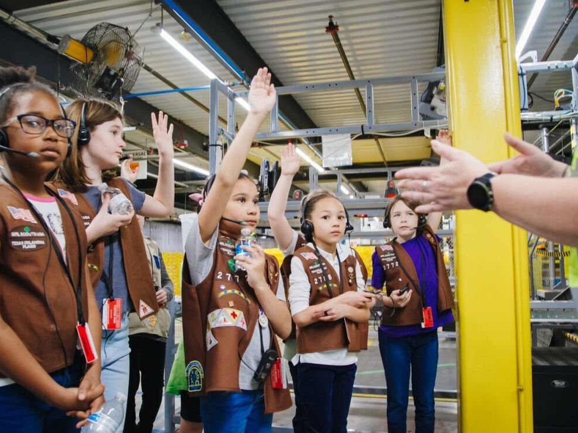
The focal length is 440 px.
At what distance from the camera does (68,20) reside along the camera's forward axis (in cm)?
658

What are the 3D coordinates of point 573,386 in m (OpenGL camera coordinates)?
(1.90, -1.14, -3.08)

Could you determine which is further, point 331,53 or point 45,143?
point 331,53

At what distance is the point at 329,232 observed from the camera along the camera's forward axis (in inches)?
105

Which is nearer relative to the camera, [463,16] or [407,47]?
[463,16]

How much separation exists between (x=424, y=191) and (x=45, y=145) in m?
1.08

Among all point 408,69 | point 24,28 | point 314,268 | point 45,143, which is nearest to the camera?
point 45,143

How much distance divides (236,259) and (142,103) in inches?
361

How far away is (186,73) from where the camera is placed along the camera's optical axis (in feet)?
28.3

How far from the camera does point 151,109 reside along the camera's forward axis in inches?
408

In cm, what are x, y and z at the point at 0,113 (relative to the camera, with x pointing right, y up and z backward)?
(-87, 31, -126)

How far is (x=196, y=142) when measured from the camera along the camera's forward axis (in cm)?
1246

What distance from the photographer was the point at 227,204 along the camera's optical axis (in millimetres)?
1961

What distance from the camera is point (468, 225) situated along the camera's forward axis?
2.80 m

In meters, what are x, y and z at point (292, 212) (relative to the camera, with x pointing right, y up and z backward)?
(0.04, 0.05, -5.59)

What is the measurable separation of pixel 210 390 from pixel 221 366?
0.30 ft

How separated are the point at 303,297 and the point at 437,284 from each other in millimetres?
1483

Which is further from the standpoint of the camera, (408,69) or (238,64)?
(408,69)

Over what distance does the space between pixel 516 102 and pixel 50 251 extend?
278 centimetres

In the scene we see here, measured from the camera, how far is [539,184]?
907 mm

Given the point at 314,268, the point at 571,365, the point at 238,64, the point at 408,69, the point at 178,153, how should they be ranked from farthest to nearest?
the point at 178,153, the point at 408,69, the point at 238,64, the point at 571,365, the point at 314,268

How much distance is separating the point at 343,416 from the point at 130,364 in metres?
1.20

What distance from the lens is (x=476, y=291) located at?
9.11ft
